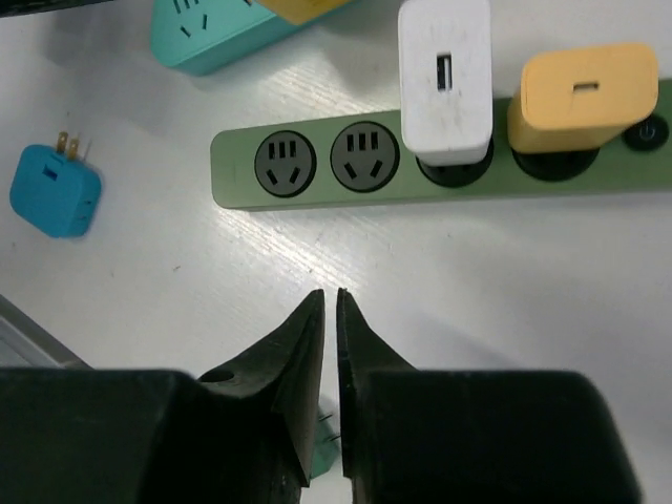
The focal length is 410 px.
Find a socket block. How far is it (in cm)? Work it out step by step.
Location: (200, 36)
Opposite edges: (151, 37), (281, 37)
Size in pixels = 281 - 151 = 130 px
True size ~ 7.7 cm
Distance = focal length * true size / size in pixels = 410 * 7.7 / 130 = 24.3 cm
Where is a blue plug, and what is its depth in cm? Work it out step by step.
Location: (55, 193)
Opposite edges: (42, 230), (72, 139)
Size in pixels = sqrt((72 - 42)**2 + (230 - 139)**2) = 96 px
True size ~ 7.1 cm
Distance = focal length * true size / size in pixels = 410 * 7.1 / 96 = 30.3 cm
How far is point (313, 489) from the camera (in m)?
0.265
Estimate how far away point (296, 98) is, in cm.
25.3
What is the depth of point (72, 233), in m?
0.300
